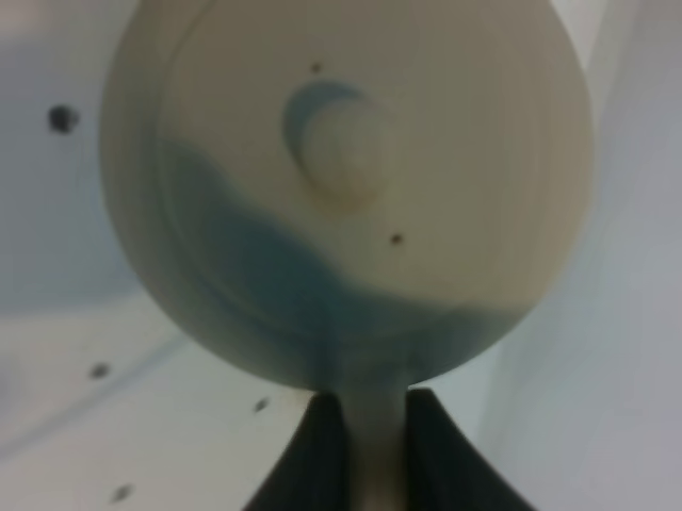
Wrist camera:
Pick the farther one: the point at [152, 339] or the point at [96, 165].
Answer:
The point at [152, 339].
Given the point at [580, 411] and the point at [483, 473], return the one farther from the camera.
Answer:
The point at [580, 411].
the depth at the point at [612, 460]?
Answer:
Roughly 508 mm.
